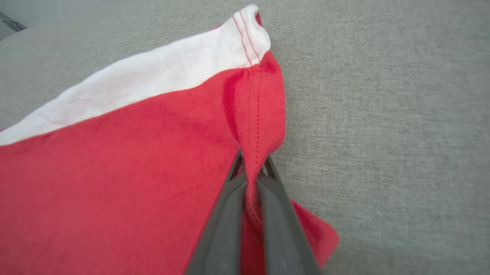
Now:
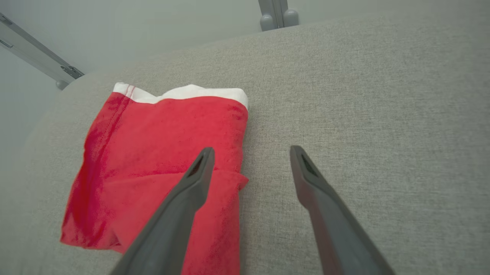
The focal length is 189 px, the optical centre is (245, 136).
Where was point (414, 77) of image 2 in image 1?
[427, 78]
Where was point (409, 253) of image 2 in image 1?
out of view
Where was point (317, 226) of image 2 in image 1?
on the gripper
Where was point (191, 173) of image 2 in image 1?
on the gripper
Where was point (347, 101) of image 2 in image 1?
[317, 111]
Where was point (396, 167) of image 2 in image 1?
[377, 238]
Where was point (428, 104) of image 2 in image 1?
[442, 128]
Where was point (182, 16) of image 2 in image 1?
out of view
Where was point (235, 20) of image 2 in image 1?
out of view
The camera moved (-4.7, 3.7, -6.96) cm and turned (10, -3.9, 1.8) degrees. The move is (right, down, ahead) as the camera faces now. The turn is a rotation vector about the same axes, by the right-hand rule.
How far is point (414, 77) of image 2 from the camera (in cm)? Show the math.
Match in image 1: (427, 78)
Lens distortion: too large to triangulate
Depth ≈ 17.4 cm
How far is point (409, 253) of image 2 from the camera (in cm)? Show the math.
Match in image 1: out of view, so can't triangulate
Depth ≈ 12.0 cm
